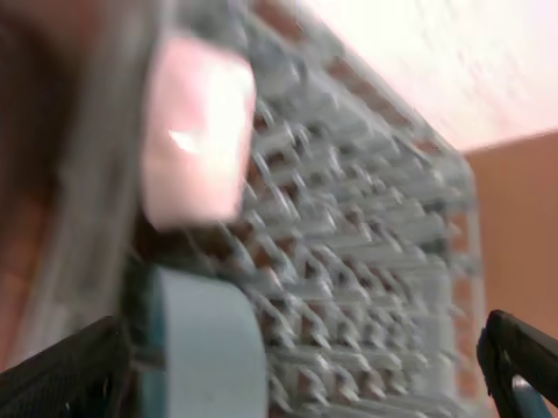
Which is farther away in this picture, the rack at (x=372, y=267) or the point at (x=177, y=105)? The rack at (x=372, y=267) is farther.
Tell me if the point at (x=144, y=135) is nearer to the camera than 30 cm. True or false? true
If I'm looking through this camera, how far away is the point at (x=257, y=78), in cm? Roughly 36 cm from the viewpoint.
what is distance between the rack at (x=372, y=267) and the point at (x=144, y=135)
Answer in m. ~0.35 m
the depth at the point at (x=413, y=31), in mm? 460 mm.
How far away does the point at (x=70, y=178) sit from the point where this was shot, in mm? 250 mm from the camera.
